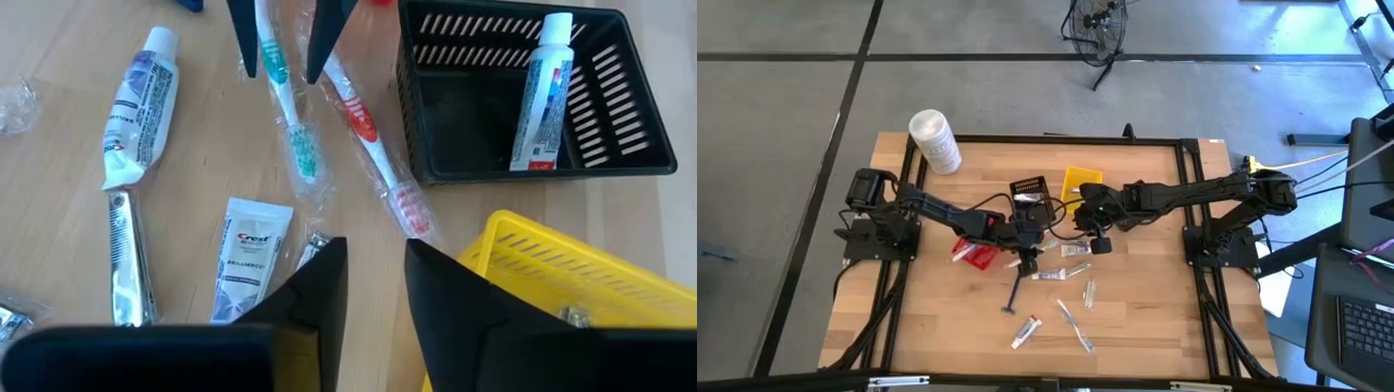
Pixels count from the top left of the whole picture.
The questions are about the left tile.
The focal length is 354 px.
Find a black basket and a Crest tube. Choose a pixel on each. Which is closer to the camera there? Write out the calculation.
Black basket: at (511, 99), depth ≈ 25.9 cm
Crest tube: at (250, 244), depth ≈ 19.0 cm
Comparison: 19.0 < 25.9
Closer to the camera: Crest tube
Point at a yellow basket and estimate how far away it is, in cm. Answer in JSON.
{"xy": [544, 288], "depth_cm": 21.5}
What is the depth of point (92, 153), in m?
0.196
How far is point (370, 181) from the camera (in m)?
0.222
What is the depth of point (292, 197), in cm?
21.0
